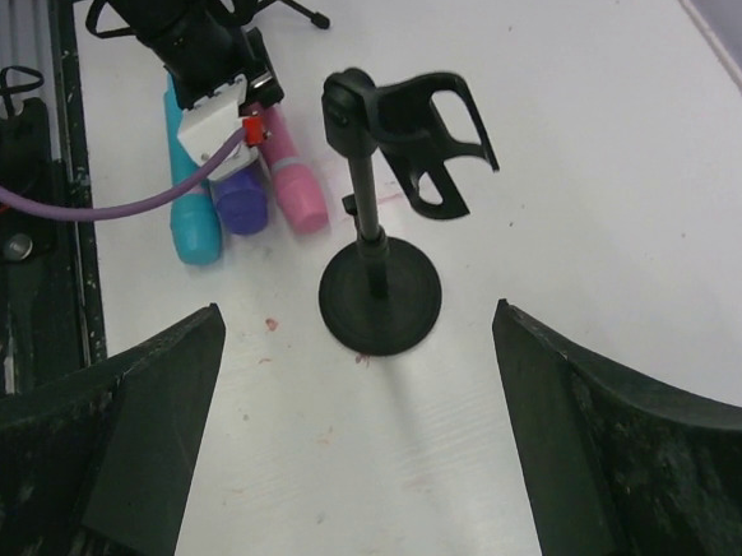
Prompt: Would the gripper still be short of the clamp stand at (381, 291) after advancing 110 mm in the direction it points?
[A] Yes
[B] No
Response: [A]

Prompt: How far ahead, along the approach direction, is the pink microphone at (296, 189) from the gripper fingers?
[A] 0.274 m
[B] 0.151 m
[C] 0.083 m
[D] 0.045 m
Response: [A]

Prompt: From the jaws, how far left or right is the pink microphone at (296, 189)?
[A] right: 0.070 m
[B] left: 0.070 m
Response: [B]

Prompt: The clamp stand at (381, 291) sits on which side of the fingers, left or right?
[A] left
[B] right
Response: [B]

